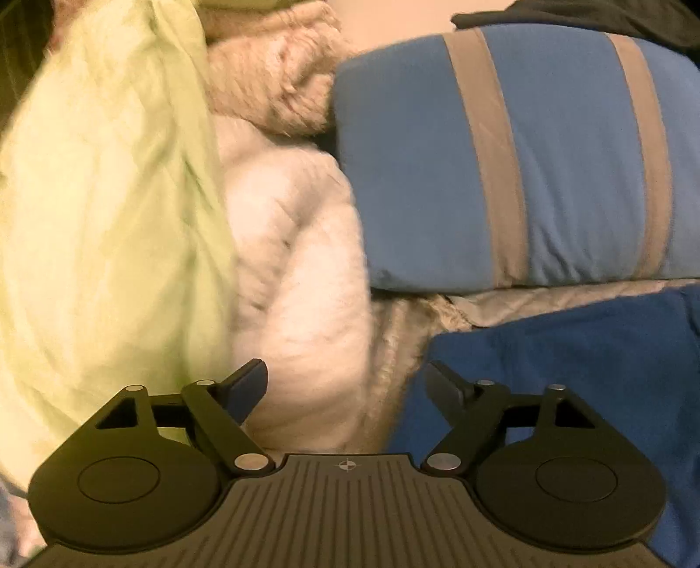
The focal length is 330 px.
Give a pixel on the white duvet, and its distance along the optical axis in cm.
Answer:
[306,280], 29.3 cm

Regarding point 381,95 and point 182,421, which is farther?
point 381,95

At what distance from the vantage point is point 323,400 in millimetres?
285

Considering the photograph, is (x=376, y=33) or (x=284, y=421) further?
(x=376, y=33)

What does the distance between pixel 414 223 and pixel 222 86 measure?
0.270 meters

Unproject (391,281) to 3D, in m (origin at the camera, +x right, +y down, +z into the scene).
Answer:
(0.051, -0.012, 0.377)

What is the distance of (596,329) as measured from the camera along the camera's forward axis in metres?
0.219

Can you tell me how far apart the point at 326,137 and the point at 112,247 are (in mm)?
370

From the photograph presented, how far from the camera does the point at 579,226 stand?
0.273 metres

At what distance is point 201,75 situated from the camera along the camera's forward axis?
0.180 m

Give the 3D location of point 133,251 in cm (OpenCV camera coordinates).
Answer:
(-9.4, -1.8, 11.9)

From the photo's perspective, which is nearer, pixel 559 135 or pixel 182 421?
pixel 182 421

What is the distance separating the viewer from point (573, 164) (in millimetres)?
249

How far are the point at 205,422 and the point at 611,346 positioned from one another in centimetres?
28.7

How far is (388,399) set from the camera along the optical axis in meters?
0.329

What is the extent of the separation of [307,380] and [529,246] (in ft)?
0.868

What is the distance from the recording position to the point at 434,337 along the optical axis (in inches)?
12.34

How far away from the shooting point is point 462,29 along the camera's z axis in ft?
0.877
